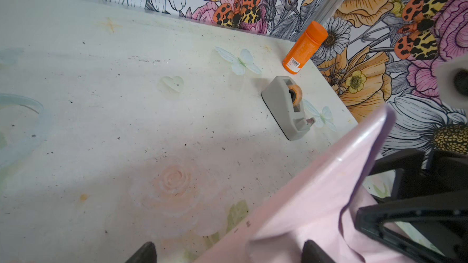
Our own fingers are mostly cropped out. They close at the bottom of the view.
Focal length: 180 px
gap fingertips the dispenser located at x=289, y=109 (mm) ... 298
